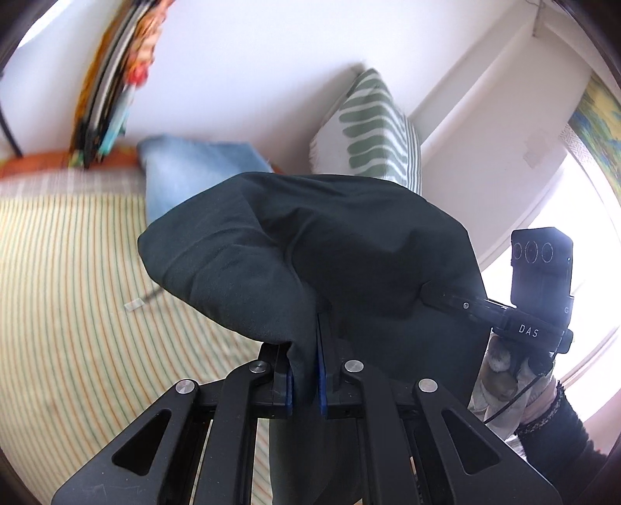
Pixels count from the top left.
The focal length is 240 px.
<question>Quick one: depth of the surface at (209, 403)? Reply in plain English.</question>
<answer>The camera is 2.4 in from the surface at (209, 403).</answer>
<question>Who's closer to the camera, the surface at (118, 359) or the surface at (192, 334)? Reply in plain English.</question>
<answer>The surface at (118, 359), it seems.</answer>
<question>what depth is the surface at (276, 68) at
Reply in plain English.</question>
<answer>I'd say 15.5 in.</answer>
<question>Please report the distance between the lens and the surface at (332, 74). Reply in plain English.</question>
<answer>Maybe 19.1 in.</answer>
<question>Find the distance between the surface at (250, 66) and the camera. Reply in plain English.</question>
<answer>It's 14.0 in away.</answer>
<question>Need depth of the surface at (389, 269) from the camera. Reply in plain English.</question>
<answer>I'd say 6.5 in.</answer>
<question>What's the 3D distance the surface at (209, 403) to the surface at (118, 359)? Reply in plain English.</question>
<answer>Just about 6.2 in.</answer>
